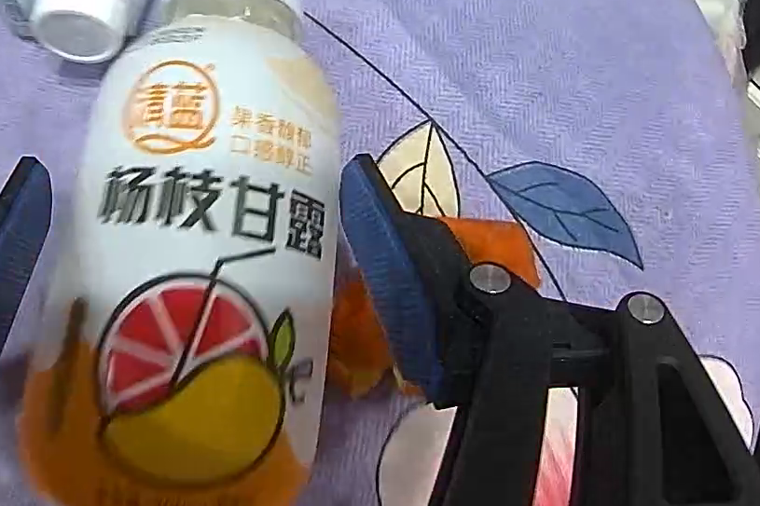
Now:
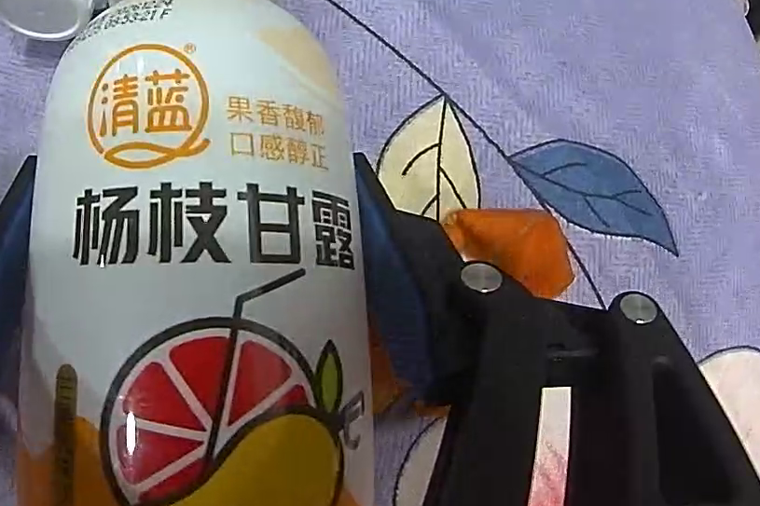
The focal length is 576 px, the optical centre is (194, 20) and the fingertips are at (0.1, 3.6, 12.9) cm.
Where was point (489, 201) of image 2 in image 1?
[467, 213]
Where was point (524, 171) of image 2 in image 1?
[500, 189]
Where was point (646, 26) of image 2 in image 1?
[619, 58]
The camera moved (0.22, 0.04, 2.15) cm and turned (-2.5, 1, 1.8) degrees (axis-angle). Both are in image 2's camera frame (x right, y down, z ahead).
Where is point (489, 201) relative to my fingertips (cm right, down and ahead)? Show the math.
Same point in image 1: (467, 213)
Lens distortion: large, but it mostly cancels out here
Without the rotation = (467, 213) rotated by (2.5, -1, -1.8) degrees = (457, 176)
Disparity in x = 457 - 489 = -32 px
Pixels from centre = 457 - 194 = 263 px
Depth = (focal length * move right - pixels from centre * move ahead) / disparity = (576 * 0.22 - 263 * 2.15) / (-32) = (126.72 - 565.45) / (-32) = -438.73 / (-32) = 13.7 cm
Right of the camera: about 8.1 cm
Down from the camera: about 5.0 cm
Offset = (right, down, depth) - fingertips = (8.1, 5.0, 13.7) - (0.1, 3.6, 12.9) = (8.0, 1.4, 0.8) cm
Between the fingers? no
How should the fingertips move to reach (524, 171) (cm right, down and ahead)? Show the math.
Same point in image 1: (500, 189)
Lens distortion: too large to triangulate
Depth by eye: about 13.1 cm
Right of the camera: about 8.8 cm
Down from the camera: about 4.0 cm
Offset = (right, down, depth) - fingertips = (8.8, 4.0, 13.1) - (0.1, 3.6, 12.9) = (8.7, 0.4, 0.2) cm
Between the fingers? no
